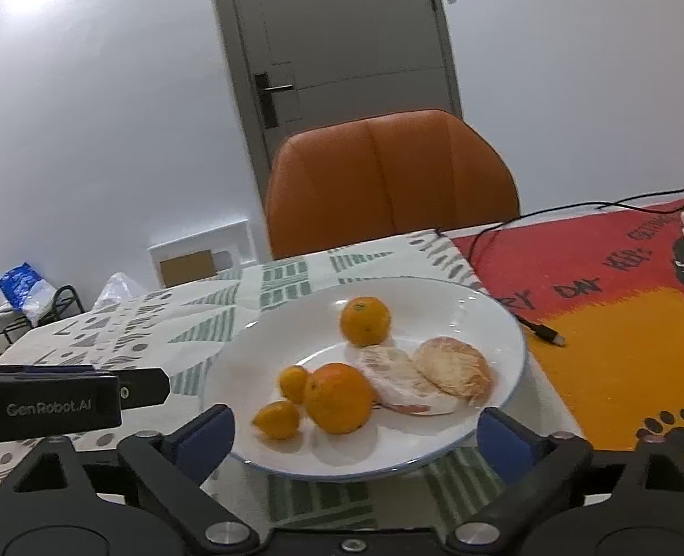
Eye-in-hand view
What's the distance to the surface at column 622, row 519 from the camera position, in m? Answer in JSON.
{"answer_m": 0.05}
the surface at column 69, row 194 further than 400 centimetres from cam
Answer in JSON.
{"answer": false}
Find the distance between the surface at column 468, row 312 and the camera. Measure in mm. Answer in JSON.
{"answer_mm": 297}
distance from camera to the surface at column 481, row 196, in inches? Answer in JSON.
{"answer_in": 31}
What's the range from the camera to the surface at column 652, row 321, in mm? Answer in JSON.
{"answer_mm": 286}
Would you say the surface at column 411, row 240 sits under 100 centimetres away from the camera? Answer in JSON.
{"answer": true}
